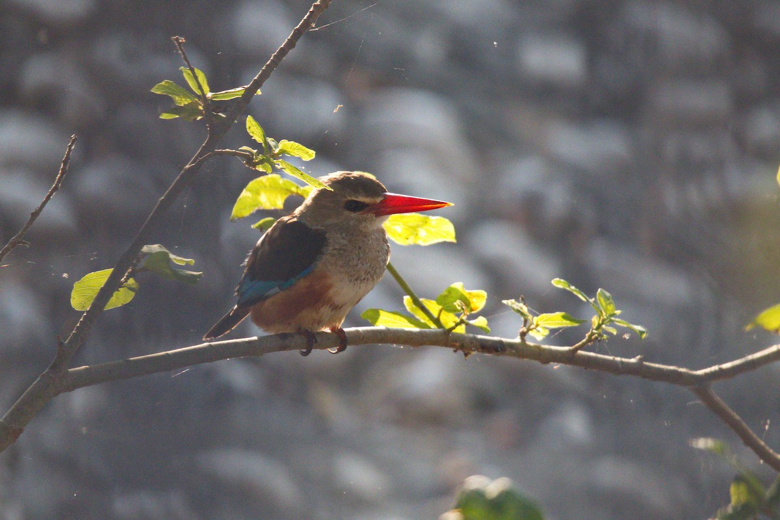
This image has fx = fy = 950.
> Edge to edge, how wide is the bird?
5.7 centimetres
